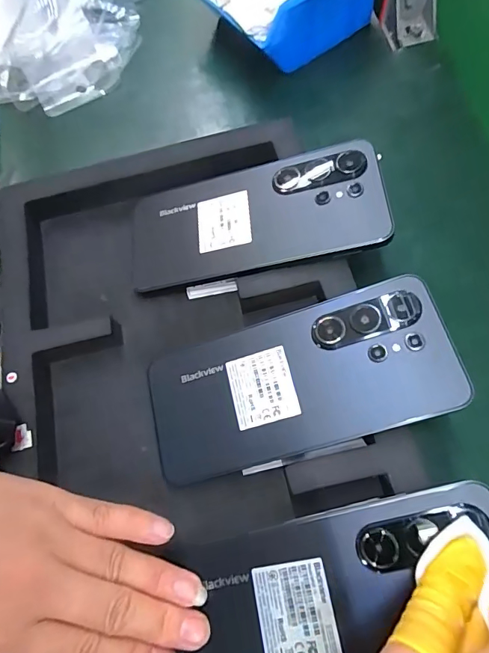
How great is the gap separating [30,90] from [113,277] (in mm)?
227

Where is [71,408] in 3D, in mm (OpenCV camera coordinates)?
(-110, 53, 273)

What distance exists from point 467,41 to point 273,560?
135.1 centimetres

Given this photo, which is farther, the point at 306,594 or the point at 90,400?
the point at 90,400

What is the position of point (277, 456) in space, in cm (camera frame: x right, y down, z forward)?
(1.8, 6.9, 22.6)

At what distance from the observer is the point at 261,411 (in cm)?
23.5

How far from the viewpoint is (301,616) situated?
198mm

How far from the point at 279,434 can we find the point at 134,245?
0.168 metres

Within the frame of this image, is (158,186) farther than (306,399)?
Yes

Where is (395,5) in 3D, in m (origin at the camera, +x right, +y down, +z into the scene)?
(0.129, -0.274, 0.368)

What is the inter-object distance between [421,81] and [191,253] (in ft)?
0.850

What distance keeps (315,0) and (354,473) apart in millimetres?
340

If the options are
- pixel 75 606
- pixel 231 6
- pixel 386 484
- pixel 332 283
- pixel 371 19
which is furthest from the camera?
pixel 371 19

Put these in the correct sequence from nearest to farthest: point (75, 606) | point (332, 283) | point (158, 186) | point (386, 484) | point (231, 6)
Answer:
point (75, 606)
point (386, 484)
point (332, 283)
point (158, 186)
point (231, 6)

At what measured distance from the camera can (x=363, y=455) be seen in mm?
221

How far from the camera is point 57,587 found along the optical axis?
18.3 centimetres

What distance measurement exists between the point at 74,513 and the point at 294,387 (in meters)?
0.127

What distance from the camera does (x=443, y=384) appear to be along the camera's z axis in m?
0.215

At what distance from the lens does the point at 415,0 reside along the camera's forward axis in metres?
0.369

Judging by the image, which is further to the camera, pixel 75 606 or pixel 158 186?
pixel 158 186

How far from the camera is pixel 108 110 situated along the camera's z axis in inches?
15.12

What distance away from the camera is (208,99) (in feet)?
1.235

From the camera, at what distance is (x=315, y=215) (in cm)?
26.7
